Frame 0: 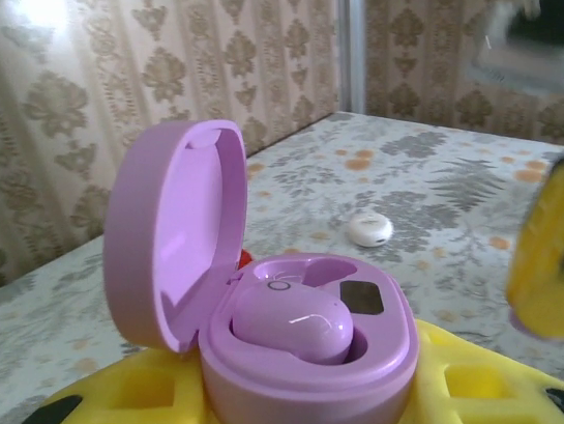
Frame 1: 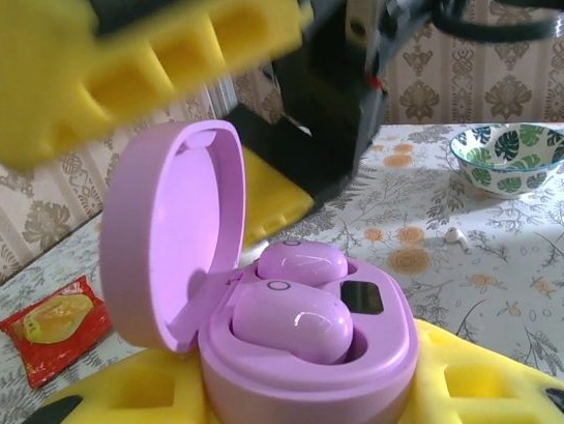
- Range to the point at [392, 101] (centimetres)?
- It's 70.8 centimetres away.
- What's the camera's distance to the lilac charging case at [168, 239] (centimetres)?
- It's 8.0 centimetres away.
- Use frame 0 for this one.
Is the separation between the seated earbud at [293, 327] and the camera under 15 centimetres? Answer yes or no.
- Yes
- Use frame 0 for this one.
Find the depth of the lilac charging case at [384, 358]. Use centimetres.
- I'd say 6.2 centimetres.
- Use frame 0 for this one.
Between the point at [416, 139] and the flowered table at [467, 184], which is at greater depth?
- The farther one is the point at [416, 139].
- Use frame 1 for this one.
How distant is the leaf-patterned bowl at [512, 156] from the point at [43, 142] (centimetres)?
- That's roughly 51.1 centimetres.
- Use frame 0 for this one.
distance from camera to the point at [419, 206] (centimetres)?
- Somewhere near 49.3 centimetres.
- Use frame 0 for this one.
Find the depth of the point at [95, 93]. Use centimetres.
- 47.9 centimetres or so.
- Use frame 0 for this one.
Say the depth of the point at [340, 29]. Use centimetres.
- Maybe 79.0 centimetres.
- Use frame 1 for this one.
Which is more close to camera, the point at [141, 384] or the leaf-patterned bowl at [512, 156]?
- That's the point at [141, 384].
